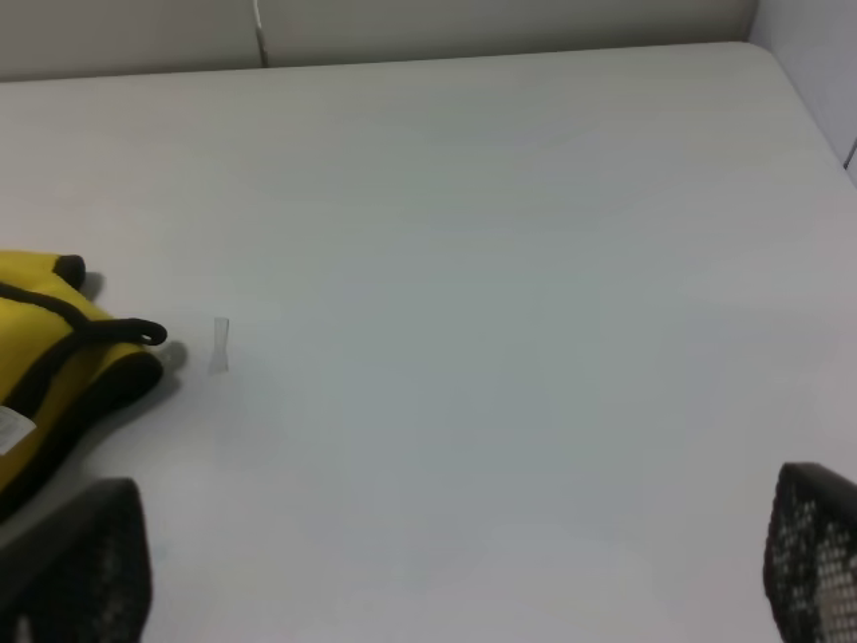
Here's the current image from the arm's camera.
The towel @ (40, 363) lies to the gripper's left.
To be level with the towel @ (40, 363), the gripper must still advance 25.5 cm.
